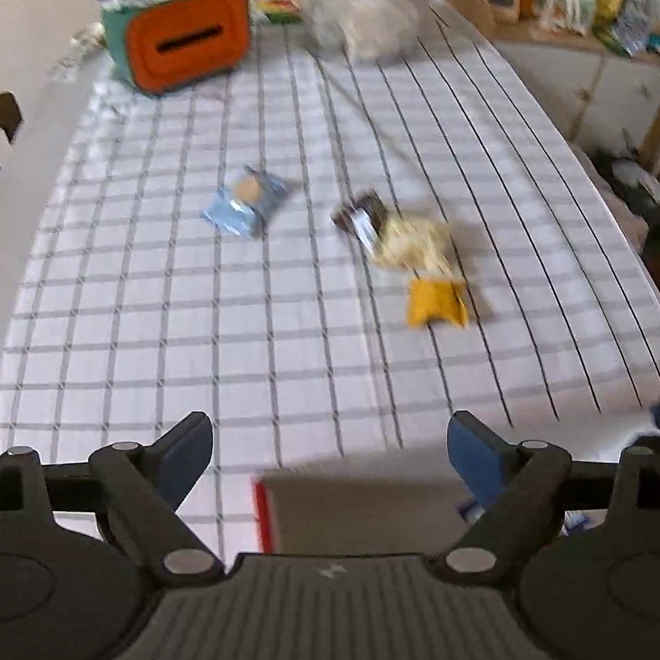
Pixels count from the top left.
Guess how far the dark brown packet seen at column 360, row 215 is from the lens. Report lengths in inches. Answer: about 17.8 in
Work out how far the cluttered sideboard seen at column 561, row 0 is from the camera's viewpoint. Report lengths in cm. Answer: about 72.8 cm
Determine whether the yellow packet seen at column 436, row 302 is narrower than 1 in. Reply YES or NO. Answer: NO
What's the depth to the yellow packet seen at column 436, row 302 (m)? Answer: about 0.415 m
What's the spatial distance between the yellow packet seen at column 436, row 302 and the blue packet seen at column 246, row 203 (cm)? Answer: about 21.6 cm
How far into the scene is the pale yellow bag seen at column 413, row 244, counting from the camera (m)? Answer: about 0.426 m
